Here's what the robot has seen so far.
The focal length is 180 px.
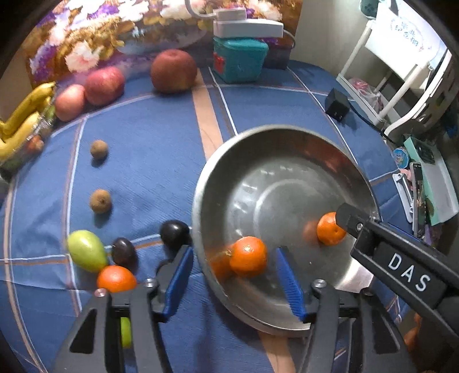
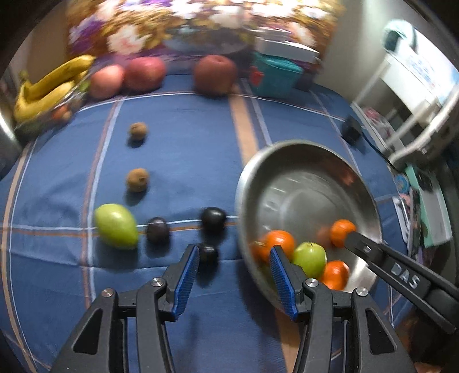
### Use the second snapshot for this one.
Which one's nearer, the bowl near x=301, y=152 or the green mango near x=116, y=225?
green mango

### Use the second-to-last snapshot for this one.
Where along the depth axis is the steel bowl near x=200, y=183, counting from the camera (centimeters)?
15.4

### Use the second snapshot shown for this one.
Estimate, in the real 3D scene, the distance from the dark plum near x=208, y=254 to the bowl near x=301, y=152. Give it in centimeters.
18.1

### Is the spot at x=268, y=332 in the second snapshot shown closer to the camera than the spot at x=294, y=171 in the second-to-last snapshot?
Yes.

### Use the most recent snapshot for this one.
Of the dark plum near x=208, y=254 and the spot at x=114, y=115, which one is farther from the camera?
spot at x=114, y=115

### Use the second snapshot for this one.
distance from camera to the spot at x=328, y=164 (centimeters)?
23.8

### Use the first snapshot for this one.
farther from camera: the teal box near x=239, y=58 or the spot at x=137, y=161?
teal box near x=239, y=58

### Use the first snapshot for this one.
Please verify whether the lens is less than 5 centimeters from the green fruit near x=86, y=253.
No.

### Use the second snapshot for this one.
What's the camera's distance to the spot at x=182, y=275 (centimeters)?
8.2

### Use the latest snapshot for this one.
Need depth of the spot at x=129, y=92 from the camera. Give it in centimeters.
23.6

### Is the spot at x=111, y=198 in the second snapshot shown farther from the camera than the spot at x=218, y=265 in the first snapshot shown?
Yes.

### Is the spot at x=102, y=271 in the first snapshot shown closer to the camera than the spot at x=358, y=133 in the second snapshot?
Yes.

